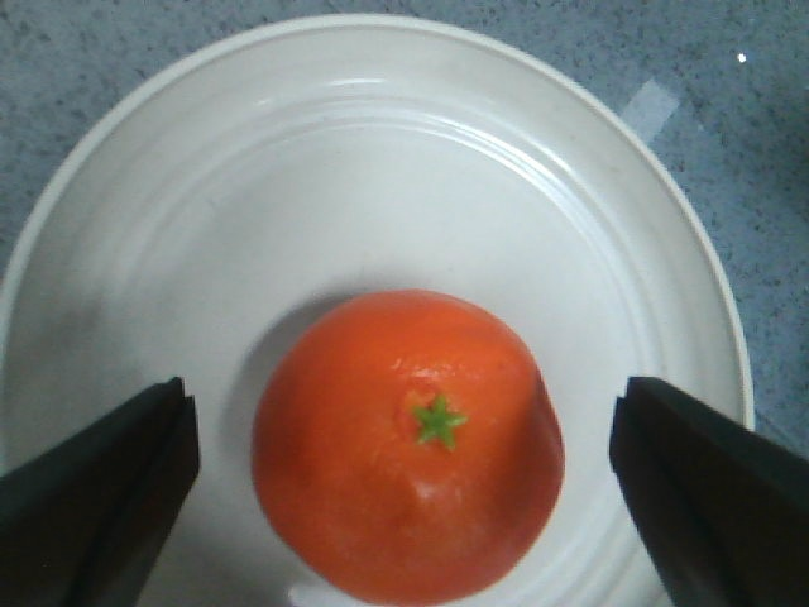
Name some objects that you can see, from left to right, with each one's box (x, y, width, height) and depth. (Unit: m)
white plate: [1, 16, 751, 591]; 0.181 m
red tomato: [253, 291, 310, 315]; 0.118 m

